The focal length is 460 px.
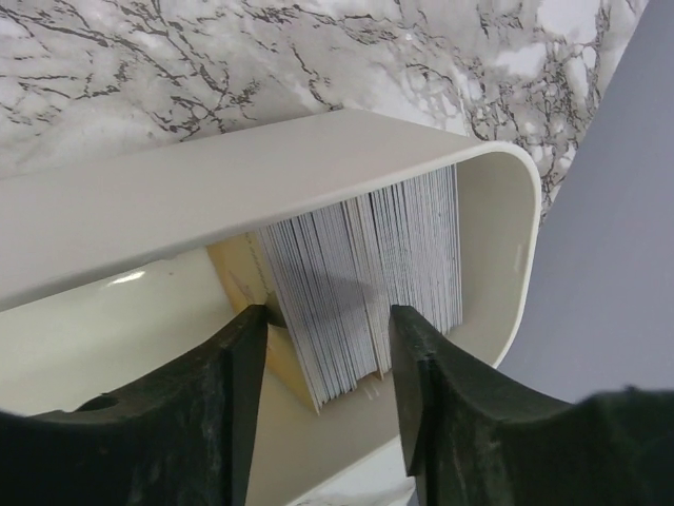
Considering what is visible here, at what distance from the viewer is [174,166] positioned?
134 mm

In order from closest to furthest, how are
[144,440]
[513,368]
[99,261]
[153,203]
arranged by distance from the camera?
[144,440] < [99,261] < [153,203] < [513,368]

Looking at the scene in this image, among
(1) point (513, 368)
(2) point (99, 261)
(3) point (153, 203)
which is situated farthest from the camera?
(1) point (513, 368)

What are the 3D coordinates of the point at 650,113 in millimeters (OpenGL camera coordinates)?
(209, 93, -296)

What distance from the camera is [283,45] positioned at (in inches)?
6.55

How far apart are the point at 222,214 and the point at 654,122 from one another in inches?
12.43

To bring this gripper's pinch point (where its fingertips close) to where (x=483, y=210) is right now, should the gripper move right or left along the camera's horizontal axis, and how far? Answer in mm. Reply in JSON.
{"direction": "right", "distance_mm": 53}

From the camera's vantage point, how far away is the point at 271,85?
0.170 meters

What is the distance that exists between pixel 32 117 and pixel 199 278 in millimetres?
74

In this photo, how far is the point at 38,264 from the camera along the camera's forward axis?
3.43 inches

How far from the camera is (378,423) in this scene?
16.0 cm

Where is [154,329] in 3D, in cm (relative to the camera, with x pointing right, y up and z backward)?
(-7.0, -2.9, -17.6)

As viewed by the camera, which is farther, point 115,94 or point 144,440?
point 115,94

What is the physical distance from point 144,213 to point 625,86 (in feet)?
1.058

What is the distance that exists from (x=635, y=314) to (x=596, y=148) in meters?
0.116

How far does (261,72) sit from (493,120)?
0.135 meters

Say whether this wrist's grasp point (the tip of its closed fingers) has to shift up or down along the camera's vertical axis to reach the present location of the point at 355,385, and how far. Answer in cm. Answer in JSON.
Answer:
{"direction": "down", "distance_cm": 2.9}

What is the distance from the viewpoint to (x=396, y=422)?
161mm

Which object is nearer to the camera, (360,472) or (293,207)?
(293,207)

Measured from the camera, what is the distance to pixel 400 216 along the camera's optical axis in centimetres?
14.8

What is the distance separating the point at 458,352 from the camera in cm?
9.9

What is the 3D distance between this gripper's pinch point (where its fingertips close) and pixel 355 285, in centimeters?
1.2

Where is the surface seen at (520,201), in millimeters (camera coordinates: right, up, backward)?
(59, 16, -146)

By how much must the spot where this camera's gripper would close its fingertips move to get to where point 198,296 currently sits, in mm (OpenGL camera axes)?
(-52, 2, -30)

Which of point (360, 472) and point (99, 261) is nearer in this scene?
point (99, 261)

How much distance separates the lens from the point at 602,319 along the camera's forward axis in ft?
0.996

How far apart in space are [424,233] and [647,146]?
233 mm
